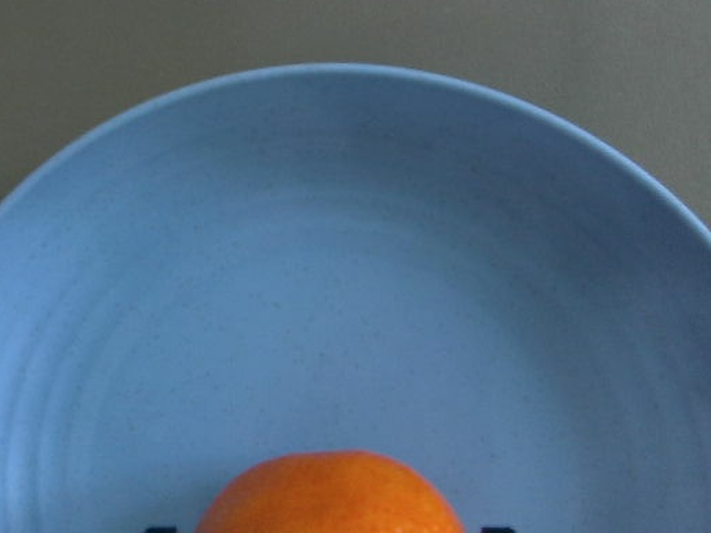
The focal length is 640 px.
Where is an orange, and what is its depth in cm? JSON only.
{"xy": [335, 490], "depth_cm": 13.8}
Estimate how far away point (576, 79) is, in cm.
17.4
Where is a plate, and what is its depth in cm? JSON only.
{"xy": [390, 260], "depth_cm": 17.4}
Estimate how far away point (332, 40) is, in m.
0.181
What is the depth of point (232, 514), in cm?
14.2
